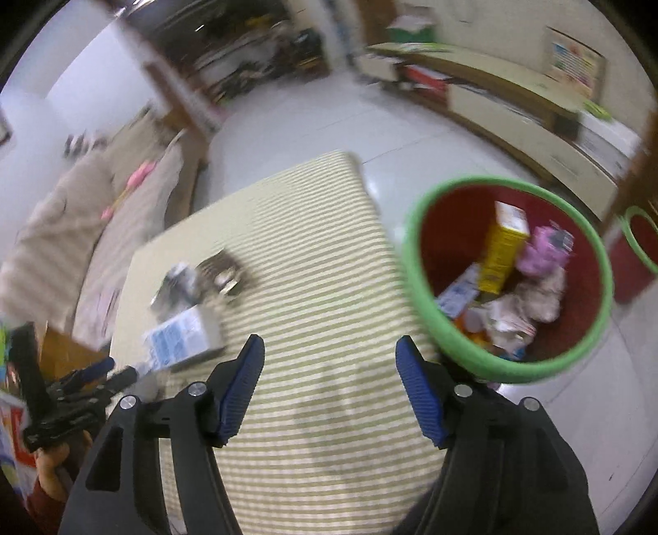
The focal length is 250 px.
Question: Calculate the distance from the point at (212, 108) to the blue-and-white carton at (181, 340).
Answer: 341.9 cm

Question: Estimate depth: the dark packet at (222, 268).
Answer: 31.6 cm

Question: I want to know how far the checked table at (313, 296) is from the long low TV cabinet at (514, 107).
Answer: 115.9 cm

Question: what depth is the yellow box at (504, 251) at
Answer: 27.9 cm

